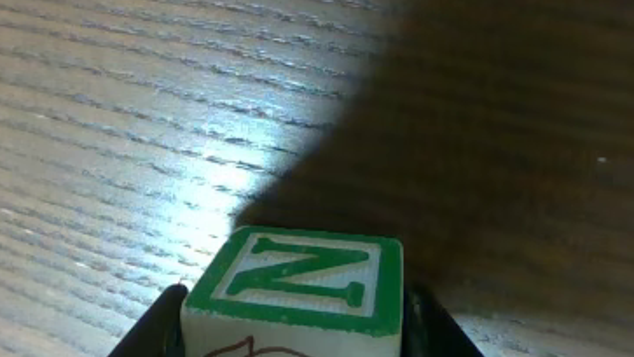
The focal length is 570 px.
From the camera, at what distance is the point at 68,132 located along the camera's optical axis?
0.352 ft

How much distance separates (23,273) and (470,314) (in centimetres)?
9.1

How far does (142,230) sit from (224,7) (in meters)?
0.046

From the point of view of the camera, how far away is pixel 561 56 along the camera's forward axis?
85 mm

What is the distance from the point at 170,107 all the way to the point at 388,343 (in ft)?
0.182

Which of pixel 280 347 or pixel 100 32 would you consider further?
pixel 100 32

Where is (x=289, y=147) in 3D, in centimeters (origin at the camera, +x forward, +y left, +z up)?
(9.8, 0.5, 0.5)

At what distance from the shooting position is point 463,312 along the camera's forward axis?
0.101m

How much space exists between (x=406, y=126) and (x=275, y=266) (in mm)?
31

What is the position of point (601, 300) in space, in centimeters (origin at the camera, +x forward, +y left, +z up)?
(9.5, -4.6, -1.9)

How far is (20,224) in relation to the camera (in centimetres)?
11.7

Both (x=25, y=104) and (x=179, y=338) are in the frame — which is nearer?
(x=179, y=338)

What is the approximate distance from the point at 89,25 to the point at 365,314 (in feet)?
0.230

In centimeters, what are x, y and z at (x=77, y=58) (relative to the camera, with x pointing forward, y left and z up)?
(10.3, 4.5, 2.3)

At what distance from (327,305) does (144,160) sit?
4.8cm

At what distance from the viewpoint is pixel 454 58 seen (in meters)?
0.088

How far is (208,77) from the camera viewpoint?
9.7cm

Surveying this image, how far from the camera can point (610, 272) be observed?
94mm

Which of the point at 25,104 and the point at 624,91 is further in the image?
the point at 25,104

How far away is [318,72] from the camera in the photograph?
9.3cm

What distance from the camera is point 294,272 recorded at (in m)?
0.087
